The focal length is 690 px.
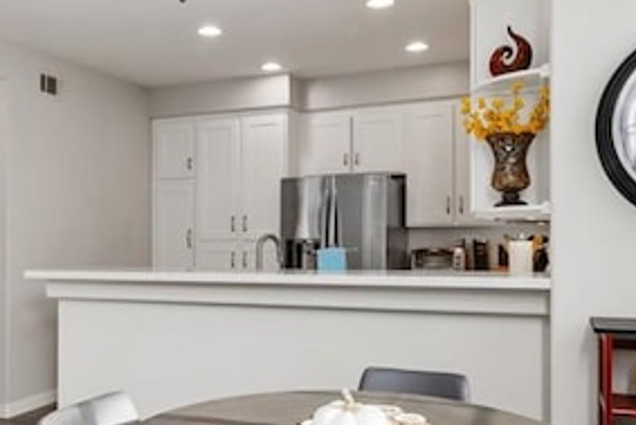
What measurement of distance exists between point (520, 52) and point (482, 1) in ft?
1.08

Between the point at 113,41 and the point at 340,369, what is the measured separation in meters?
3.17

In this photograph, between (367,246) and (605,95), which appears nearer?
(605,95)

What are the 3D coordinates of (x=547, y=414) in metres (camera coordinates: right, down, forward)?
(0.85, 0.77, 2.66)

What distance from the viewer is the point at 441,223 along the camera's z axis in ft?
19.0

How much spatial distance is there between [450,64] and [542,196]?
120 inches

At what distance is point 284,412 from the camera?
2.01 m

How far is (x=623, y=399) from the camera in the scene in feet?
7.89

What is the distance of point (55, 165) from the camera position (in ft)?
17.4

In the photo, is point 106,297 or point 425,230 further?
point 425,230

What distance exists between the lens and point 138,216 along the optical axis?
250 inches

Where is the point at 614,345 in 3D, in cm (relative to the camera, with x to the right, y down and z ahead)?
(102, 46, 247)

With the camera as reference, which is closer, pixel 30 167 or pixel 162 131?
pixel 30 167

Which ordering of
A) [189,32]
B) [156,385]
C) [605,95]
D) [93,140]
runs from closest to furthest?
[605,95] < [156,385] < [189,32] < [93,140]

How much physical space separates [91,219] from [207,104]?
1503mm

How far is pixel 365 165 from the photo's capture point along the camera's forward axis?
19.9ft

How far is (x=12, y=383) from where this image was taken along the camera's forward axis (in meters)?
4.83

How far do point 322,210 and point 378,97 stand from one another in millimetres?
1154

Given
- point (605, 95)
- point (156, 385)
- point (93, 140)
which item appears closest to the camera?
point (605, 95)

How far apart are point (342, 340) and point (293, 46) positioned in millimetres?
2855

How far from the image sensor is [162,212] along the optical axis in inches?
255

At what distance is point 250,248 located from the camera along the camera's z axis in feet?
20.2

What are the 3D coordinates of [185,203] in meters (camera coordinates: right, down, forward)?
(-1.26, -0.08, 6.41)
